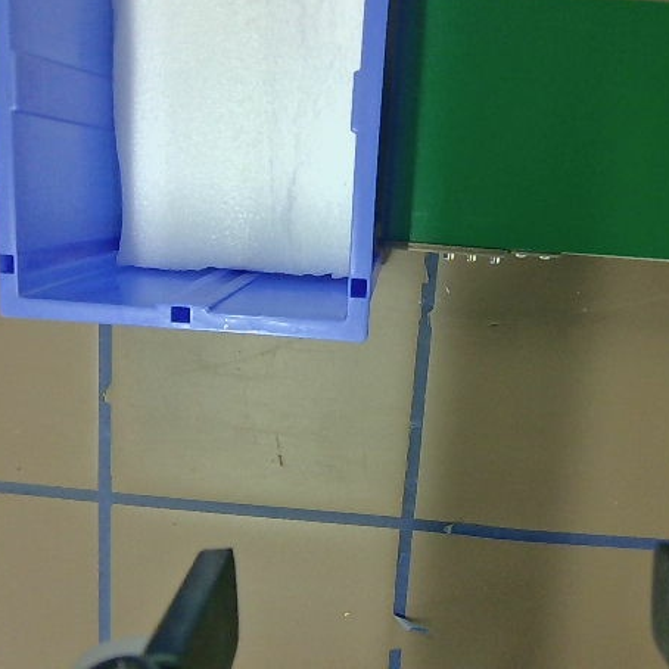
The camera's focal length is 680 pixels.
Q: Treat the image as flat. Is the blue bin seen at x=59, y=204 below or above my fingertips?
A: above
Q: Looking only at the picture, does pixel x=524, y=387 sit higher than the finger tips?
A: yes
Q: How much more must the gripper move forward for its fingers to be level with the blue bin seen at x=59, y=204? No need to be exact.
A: 25 centimetres
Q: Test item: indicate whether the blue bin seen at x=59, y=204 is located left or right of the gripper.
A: left
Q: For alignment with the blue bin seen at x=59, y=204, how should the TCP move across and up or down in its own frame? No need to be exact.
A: left 21 centimetres and up 10 centimetres
